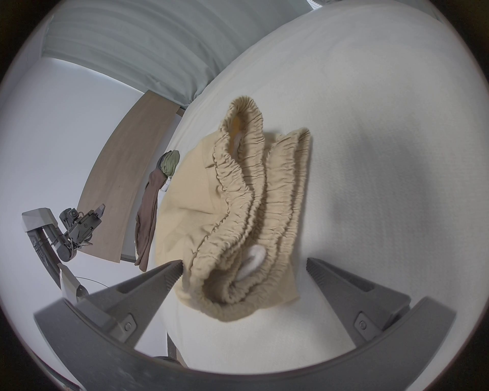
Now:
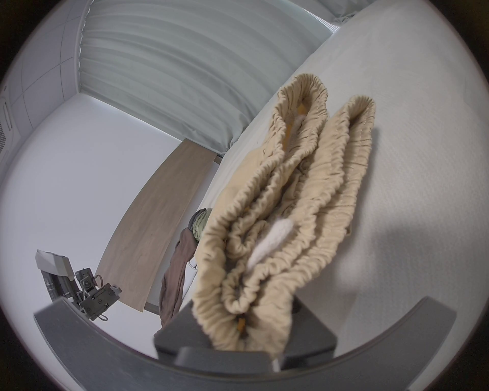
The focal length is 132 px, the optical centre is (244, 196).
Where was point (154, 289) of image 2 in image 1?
[127, 238]
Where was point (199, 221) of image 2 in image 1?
[167, 158]
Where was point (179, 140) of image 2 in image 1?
[142, 91]
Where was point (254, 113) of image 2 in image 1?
[220, 67]
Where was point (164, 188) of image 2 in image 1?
[127, 141]
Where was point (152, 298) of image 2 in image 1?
[126, 249]
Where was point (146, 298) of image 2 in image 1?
[121, 249]
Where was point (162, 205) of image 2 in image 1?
[127, 156]
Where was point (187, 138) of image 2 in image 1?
[150, 89]
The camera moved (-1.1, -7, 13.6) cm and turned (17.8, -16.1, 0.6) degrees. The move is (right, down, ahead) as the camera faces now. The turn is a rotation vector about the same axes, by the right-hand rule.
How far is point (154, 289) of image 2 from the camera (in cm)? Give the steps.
Same point in image 1: (127, 238)
Lens distortion: too large to triangulate
Estimated depth ≈ 63.4 cm
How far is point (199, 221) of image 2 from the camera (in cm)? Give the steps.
Same point in image 1: (167, 158)
Lens distortion: too large to triangulate
Estimated depth ≈ 43.3 cm
